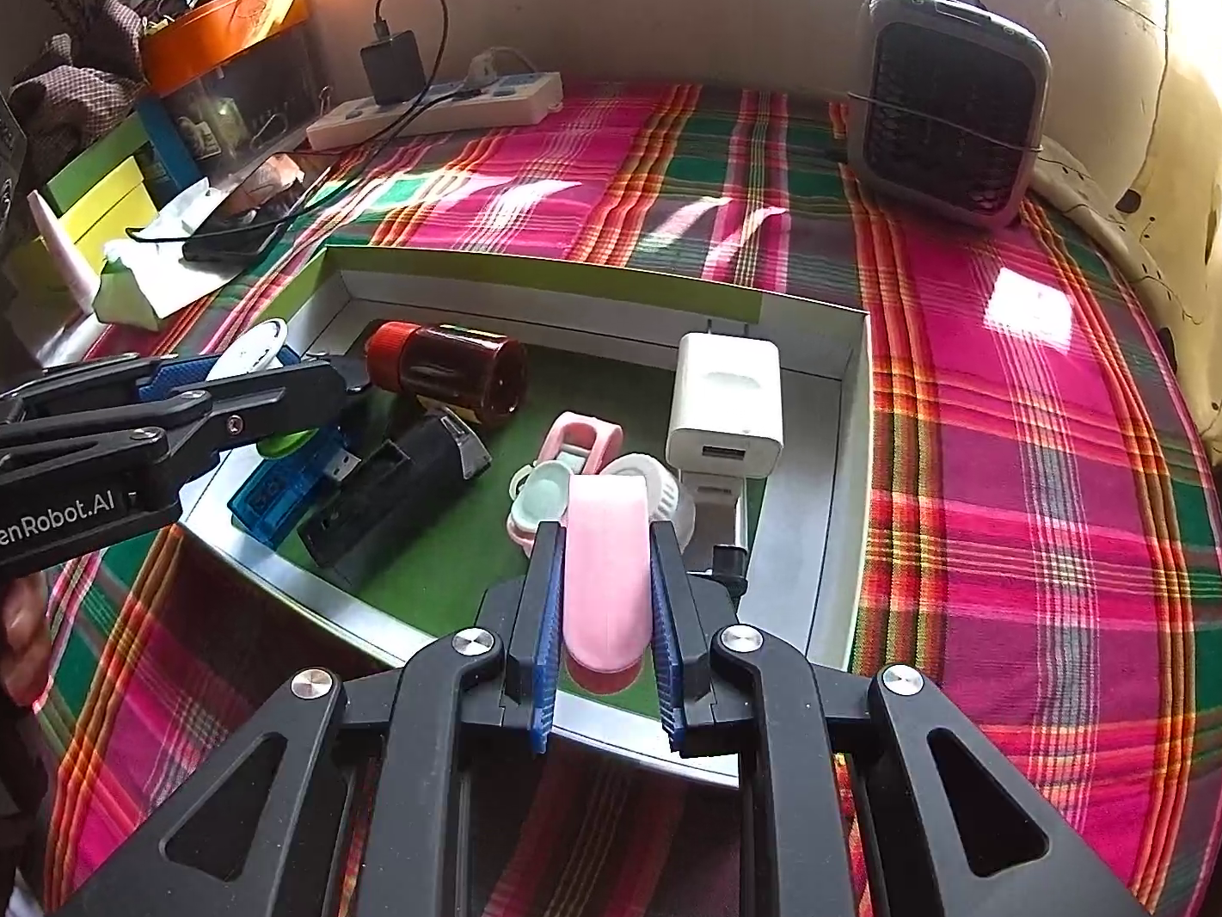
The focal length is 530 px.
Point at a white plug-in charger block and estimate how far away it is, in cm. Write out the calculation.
Position in the image: (722, 400)
Edge pixels: (673, 400), (781, 411)
Apparent span = sqrt((781 - 673)^2 + (411 - 400)^2) = 109 px
Physical span ≈ 3.1 cm
Distance = focal length * physical span / apparent span = 530 * 3.1 / 109 = 15.1 cm
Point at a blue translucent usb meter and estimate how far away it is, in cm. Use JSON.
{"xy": [280, 491], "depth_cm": 16.7}
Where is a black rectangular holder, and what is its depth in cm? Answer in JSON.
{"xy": [396, 495], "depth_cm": 15.3}
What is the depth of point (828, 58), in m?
0.36
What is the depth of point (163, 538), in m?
0.17
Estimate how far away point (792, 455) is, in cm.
17.1
